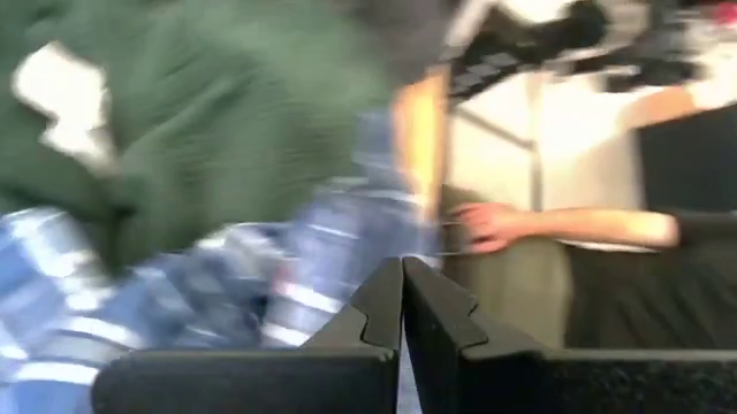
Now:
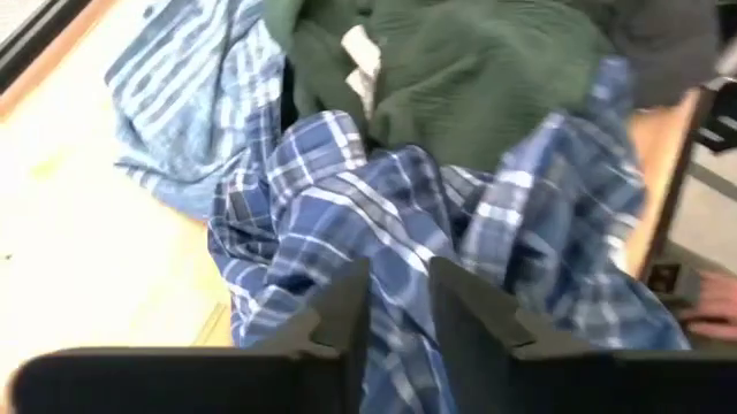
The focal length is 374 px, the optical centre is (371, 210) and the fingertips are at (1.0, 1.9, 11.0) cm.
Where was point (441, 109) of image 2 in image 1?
[205, 149]
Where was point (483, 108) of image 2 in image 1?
[256, 139]
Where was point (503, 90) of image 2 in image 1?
[276, 115]
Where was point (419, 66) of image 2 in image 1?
[165, 92]
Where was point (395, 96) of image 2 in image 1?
[143, 139]
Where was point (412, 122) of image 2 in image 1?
[172, 175]
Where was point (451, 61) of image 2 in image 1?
[205, 84]
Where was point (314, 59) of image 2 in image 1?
out of view
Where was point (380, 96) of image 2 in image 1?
[122, 139]
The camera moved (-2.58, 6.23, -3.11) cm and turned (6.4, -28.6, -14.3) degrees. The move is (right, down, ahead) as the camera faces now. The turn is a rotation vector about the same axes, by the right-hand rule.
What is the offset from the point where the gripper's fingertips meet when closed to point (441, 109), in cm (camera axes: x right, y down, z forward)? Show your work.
In image 1: (205, 149)
Lens distortion: small
With the camera's turn undone = (205, 149) rotated by (-6.4, 28.6, 14.3) degrees = (414, 181)
Shift in y = 181 - 109 = 72 px
Pixels from centre = 181 - 210 = -29 px
Depth = (focal length · move down - pixels from centre · move ahead) / shift = (374 · 6.23 - (-29) · (-3.11)) / 72 = (2330.02 - 90.19) / 72 = 2239.83 / 72 = 31.1 cm
Right of the camera = (x - centre x) · depth / focal length = (441 - 371) · 31.1 / 374 = 5.8 cm
Down from the camera = (y - centre y) · depth / focal length = (109 - 210) · 31.1 / 374 = -8.4 cm
From the fingertips = (right, down, depth) - fingertips = (5.8, -8.4, 31.1) - (1.0, 1.9, 11.0) = (4.8, -10.3, 20.1) cm
Would closing now pinch that exact spot? no
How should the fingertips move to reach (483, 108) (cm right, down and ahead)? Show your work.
In image 1: (256, 139)
Lens distortion: small
With the camera's turn undone = (256, 139) rotated by (-6.4, 28.6, 14.3) degrees = (461, 181)
Shift in y = 181 - 108 = 73 px
Pixels from centre = 181 - 210 = -29 px
Depth = (focal length · move down - pixels from centre · move ahead) / shift = (374 · 6.23 - (-29) · (-3.11)) / 73 = (2330.02 - 90.19) / 73 = 2239.83 / 73 = 30.7 cm
Right of the camera = (x - centre x) · depth / focal length = (483 - 371) · 30.7 / 374 = 9.2 cm
Down from the camera = (y - centre y) · depth / focal length = (108 - 210) · 30.7 / 374 = -8.4 cm
From the fingertips = (right, down, depth) - fingertips = (9.2, -8.4, 30.7) - (1.0, 1.9, 11.0) = (8.2, -10.3, 19.7) cm
Would closing now pinch that exact spot? no
